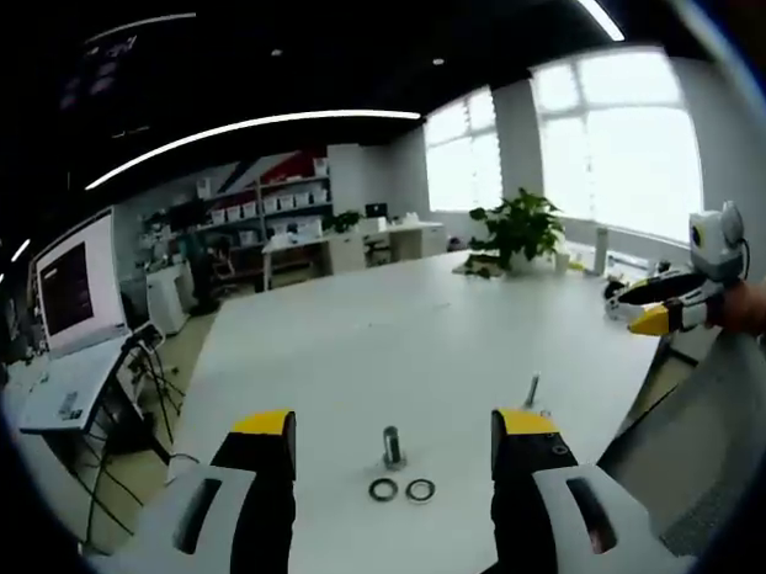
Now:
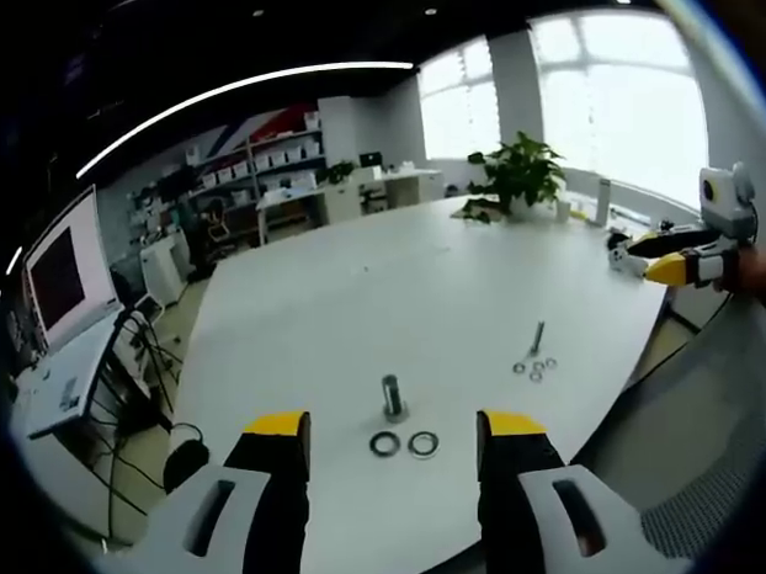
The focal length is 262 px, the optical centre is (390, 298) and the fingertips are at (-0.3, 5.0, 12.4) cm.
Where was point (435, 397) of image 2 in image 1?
[433, 446]
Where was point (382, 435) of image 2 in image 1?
[381, 482]
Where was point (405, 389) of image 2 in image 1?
[404, 439]
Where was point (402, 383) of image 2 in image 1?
[400, 433]
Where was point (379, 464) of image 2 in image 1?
[377, 509]
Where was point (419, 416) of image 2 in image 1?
[417, 465]
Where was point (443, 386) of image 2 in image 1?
[441, 436]
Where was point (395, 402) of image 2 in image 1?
[395, 451]
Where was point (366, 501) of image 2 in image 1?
[363, 542]
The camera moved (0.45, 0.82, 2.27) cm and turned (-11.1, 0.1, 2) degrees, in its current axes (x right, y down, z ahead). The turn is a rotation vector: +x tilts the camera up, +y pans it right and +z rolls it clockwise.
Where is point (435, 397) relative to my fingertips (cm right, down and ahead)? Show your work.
Match in image 1: (433, 446)
Lens distortion: too large to triangulate
Depth by eye ≈ 32.1 cm
Right of the camera ≈ 5.9 cm
Down from the camera ≈ 12.9 cm
From the fingertips = (right, down, depth) - fingertips = (5.9, 12.9, 32.1) - (-0.3, 5.0, 12.4) = (6.2, 7.9, 19.7) cm
Between the fingers? no
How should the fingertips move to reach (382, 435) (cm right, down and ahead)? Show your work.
Match in image 1: (381, 482)
Lens distortion: too large to triangulate
Depth by eye ≈ 28.0 cm
Right of the camera ≈ -0.9 cm
Down from the camera ≈ 16.3 cm
From the fingertips = (right, down, depth) - fingertips = (-0.9, 16.3, 28.0) - (-0.3, 5.0, 12.4) = (-0.6, 11.3, 15.6) cm
Between the fingers? no
